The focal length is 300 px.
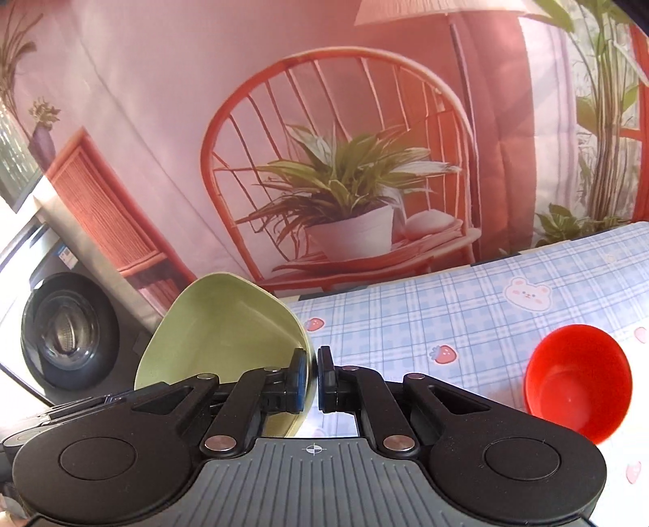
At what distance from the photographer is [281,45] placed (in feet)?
0.932

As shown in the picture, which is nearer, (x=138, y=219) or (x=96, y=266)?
(x=138, y=219)

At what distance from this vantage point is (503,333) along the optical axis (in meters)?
0.294

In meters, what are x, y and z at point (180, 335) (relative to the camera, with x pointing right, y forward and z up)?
(-0.086, 0.186, -0.035)

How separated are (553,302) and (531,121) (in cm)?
26.5

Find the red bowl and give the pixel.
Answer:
(578, 379)

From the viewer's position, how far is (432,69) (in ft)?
0.946

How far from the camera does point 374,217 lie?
1.503 feet

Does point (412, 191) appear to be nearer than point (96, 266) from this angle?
Yes

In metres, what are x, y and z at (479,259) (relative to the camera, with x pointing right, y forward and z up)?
(0.320, 0.511, 0.045)

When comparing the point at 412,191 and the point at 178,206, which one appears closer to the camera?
the point at 412,191

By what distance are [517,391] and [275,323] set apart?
25.7 cm

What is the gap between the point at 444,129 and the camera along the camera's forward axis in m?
0.349

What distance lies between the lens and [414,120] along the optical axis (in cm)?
34.5

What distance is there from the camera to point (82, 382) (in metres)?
0.936

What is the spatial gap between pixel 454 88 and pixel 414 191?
17.2cm

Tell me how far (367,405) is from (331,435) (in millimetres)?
263

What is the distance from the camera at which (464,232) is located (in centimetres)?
47.5
